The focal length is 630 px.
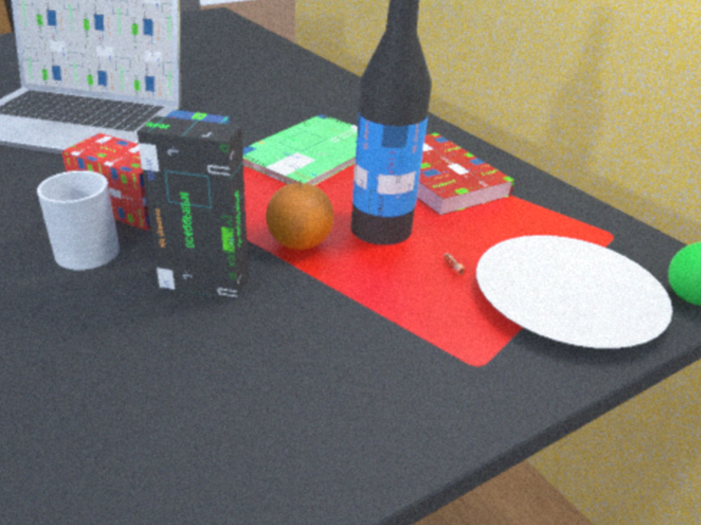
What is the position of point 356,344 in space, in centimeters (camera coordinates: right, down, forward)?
(0.4, 7.9, 60.7)

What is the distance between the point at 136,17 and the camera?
1009 millimetres

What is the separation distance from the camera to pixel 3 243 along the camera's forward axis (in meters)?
0.71

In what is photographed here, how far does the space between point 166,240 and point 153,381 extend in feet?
0.49

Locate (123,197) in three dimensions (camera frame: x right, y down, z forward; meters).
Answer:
(-0.275, -0.078, 0.741)

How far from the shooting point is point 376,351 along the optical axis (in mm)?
601

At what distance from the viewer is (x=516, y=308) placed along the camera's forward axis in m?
0.65

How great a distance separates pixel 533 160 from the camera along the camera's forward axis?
1.25 m

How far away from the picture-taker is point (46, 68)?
3.517ft

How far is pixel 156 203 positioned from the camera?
60.1 centimetres

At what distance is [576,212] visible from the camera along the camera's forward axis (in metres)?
0.85

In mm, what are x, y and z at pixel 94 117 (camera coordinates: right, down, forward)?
(-418, -237, 997)

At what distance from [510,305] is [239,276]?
0.28 meters

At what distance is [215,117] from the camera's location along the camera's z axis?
694 mm

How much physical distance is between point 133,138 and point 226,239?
424mm

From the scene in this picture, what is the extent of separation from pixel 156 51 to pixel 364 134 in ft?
1.70
